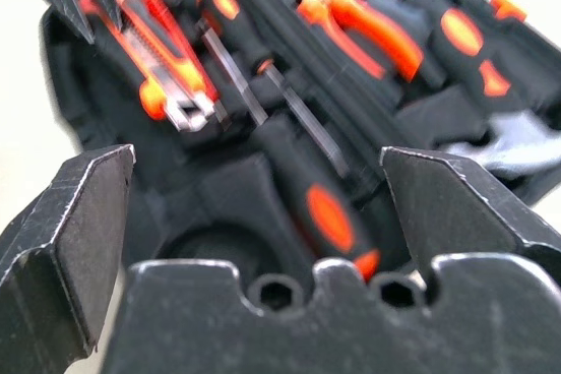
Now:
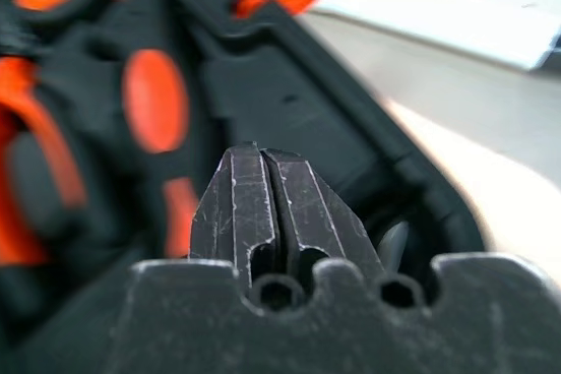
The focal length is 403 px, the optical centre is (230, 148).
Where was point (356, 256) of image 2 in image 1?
on the gripper
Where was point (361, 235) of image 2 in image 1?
on the gripper
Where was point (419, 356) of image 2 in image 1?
on the gripper
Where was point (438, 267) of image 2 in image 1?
on the gripper
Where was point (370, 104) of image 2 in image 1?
out of view
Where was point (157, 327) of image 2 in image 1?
on the gripper
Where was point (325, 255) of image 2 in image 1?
on the gripper
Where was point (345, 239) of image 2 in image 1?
on the gripper
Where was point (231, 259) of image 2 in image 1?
on the gripper
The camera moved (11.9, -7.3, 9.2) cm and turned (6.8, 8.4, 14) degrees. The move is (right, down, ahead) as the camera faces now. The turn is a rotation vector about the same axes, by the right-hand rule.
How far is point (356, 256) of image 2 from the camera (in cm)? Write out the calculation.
Match in image 1: it moves with the camera, so can't triangulate
Estimated depth ≈ 6.1 cm
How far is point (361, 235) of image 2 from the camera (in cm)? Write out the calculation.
Match in image 1: it moves with the camera, so can't triangulate
Estimated depth ≈ 6.6 cm
